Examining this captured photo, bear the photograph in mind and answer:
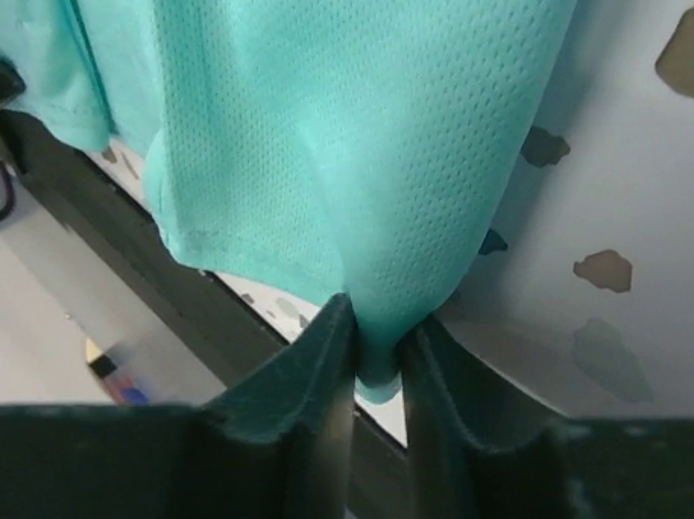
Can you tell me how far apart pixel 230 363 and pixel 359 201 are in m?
0.221

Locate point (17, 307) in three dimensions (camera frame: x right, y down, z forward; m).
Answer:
(-1.327, 0.191, 2.484)

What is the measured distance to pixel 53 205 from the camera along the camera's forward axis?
0.411m

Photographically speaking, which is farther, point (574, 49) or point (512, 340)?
point (512, 340)

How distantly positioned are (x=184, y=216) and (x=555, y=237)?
0.296 ft

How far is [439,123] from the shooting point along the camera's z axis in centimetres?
8.8

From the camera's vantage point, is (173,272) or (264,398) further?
(173,272)

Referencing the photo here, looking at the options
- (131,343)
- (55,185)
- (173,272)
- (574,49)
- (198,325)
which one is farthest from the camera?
(131,343)

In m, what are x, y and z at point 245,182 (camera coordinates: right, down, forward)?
(-0.023, -0.018, 0.138)

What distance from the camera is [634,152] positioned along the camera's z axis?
7.9 cm

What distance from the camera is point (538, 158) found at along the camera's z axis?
9.2 cm

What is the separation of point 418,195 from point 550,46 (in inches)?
1.28

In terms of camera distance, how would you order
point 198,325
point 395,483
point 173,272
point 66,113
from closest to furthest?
1. point 66,113
2. point 395,483
3. point 173,272
4. point 198,325

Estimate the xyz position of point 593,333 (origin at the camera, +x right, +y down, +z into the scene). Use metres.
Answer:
(0.045, 0.014, 0.108)

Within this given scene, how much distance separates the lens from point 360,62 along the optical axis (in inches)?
3.75

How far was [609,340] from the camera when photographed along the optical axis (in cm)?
10.6

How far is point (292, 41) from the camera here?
10.3 cm

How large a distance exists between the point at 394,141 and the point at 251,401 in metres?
0.045

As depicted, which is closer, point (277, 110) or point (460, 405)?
point (460, 405)

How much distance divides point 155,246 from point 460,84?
0.233 meters

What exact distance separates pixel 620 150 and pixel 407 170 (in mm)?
32

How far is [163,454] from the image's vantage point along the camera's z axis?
3.3 centimetres

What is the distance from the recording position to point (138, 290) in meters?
0.367
